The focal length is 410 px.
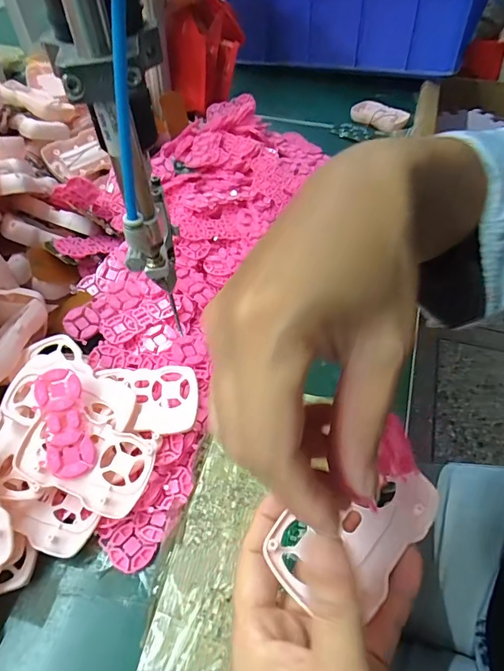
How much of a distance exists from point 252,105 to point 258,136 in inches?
2.61

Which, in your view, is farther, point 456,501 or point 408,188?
point 456,501

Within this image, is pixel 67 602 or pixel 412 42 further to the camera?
pixel 412 42

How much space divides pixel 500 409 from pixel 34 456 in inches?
51.32

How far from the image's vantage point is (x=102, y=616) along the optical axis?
250 millimetres

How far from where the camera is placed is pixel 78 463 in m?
0.274

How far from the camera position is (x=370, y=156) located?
15.4cm

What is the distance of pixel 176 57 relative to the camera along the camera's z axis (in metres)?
0.613

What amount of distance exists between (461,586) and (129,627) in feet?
0.915

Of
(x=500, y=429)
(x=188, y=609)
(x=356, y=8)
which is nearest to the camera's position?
(x=188, y=609)

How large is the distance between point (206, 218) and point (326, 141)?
1.074 ft

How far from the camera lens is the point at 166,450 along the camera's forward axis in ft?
0.994

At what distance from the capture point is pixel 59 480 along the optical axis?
10.54 inches

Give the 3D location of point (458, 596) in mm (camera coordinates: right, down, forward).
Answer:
(175, 225, 349)

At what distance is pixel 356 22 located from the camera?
29.84 inches

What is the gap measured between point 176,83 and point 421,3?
0.412 metres

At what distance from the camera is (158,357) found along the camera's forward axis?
36.4 cm

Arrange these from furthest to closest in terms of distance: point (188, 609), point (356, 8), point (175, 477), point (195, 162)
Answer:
point (356, 8)
point (195, 162)
point (175, 477)
point (188, 609)

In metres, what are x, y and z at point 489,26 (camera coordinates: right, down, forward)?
(0.837, -1.091, 1.546)

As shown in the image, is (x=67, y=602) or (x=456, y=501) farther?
(x=456, y=501)

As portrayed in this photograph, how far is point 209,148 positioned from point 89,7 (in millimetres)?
426

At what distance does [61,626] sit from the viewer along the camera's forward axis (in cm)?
24.5

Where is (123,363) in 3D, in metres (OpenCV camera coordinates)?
(-0.115, 0.026, 0.360)
